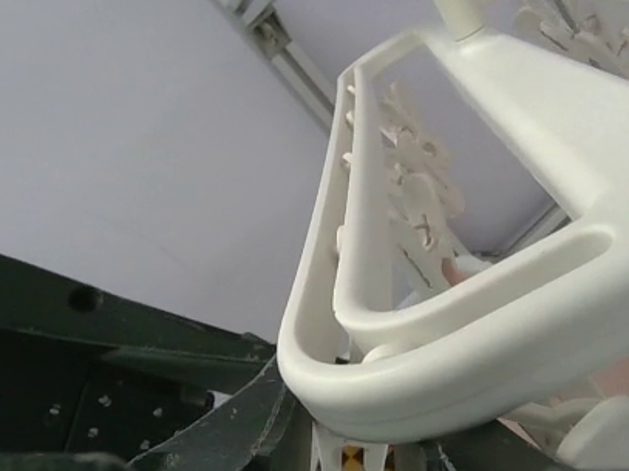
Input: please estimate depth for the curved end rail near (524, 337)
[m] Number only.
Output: 0.086
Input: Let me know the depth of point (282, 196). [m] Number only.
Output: 0.764
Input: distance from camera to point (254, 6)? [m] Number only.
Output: 0.563
